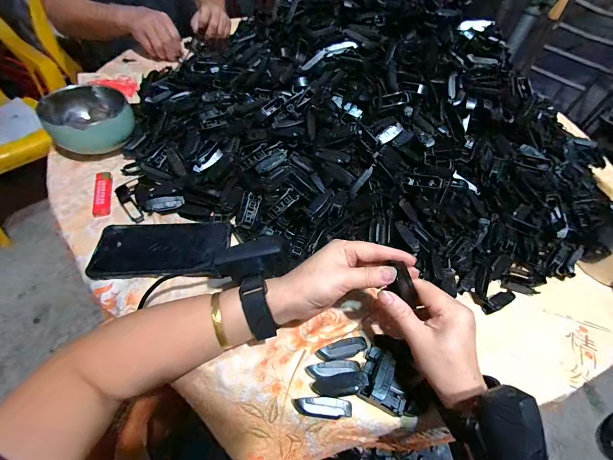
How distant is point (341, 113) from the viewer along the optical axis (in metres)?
0.417

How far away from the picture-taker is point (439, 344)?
252 millimetres

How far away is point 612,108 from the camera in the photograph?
162.7 centimetres

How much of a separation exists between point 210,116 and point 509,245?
476 millimetres

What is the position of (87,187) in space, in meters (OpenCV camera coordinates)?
(-0.322, -0.063, 0.432)

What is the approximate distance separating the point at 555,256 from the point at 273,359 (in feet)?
1.418

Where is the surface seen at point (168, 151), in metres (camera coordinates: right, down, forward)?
(-0.207, -0.117, 0.440)

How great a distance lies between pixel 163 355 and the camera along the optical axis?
263mm

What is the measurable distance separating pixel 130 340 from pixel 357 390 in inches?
8.61

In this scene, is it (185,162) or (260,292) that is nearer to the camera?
(260,292)

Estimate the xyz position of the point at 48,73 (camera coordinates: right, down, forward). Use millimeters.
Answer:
(-962, -583, 1095)

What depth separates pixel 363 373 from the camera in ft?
0.962

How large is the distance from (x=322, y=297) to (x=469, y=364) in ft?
0.442

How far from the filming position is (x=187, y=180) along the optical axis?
42.3cm

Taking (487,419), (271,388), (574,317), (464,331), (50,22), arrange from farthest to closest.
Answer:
(50,22)
(574,317)
(271,388)
(464,331)
(487,419)

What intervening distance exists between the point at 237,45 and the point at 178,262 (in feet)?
1.244

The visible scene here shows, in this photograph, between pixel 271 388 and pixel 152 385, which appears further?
pixel 271 388

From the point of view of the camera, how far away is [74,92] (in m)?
0.462

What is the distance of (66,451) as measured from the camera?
226mm

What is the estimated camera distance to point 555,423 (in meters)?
1.040

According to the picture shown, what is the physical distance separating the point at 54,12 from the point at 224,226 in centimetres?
97.8

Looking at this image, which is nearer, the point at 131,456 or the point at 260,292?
the point at 260,292

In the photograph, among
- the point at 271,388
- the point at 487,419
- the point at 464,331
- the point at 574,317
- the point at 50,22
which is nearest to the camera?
the point at 487,419
